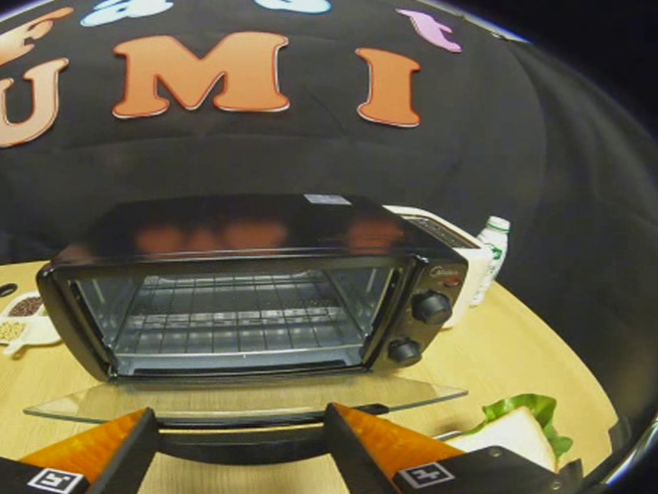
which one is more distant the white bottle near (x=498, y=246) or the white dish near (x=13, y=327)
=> white bottle
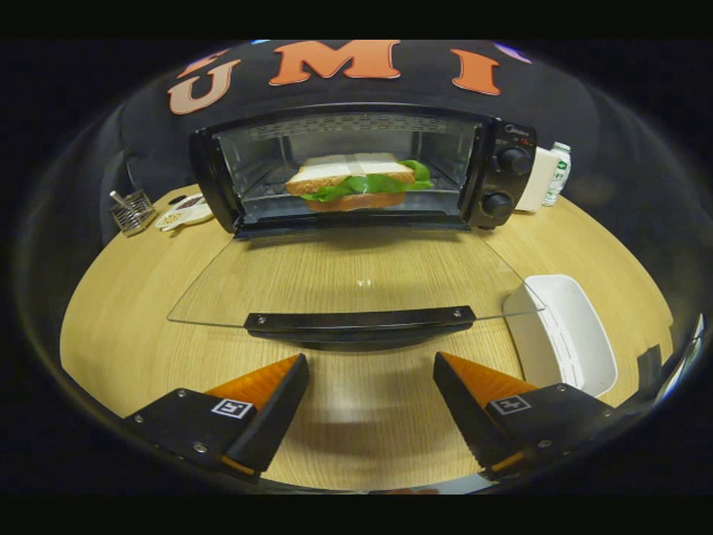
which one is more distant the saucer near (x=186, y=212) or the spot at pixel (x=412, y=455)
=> saucer near (x=186, y=212)
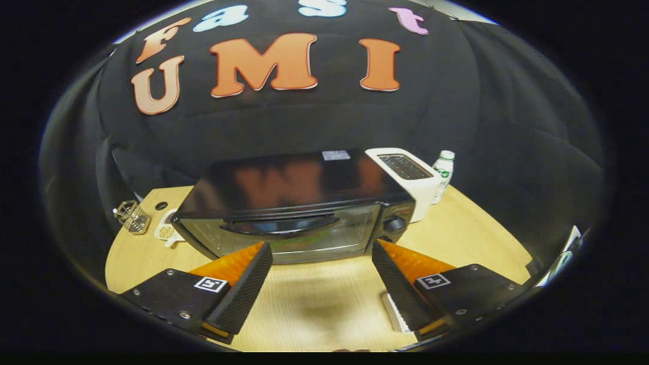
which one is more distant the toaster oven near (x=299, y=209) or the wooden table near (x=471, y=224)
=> wooden table
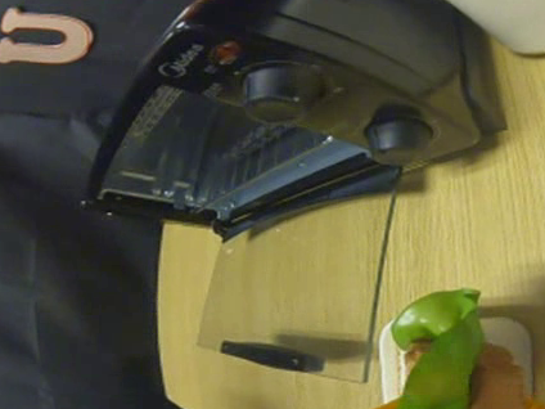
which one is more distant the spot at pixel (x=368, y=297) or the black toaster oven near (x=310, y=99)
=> spot at pixel (x=368, y=297)
